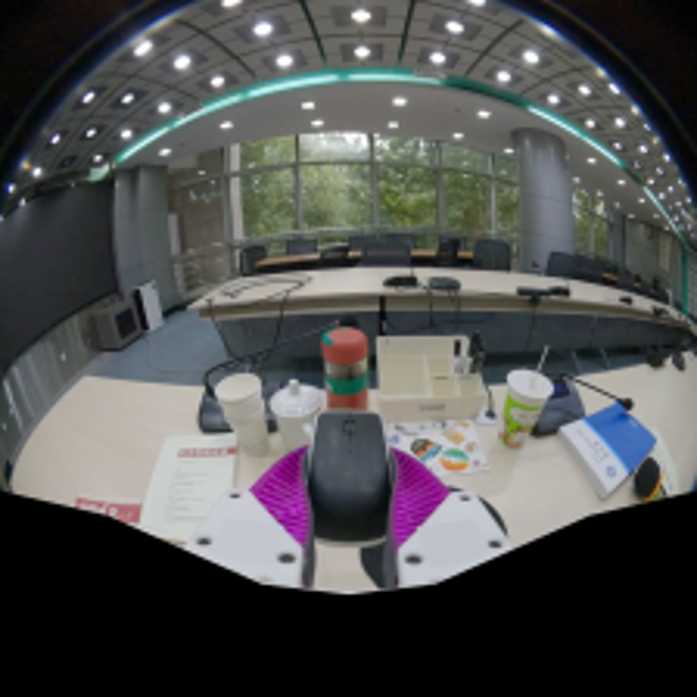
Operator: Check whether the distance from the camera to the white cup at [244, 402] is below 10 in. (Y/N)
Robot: N
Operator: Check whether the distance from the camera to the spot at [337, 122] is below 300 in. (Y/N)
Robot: Y
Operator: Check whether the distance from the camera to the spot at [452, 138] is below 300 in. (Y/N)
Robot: Y
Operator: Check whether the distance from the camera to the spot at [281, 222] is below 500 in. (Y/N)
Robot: Y
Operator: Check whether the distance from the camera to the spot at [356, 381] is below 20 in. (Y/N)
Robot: Y
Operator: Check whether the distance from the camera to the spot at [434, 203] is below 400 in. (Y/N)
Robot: Y
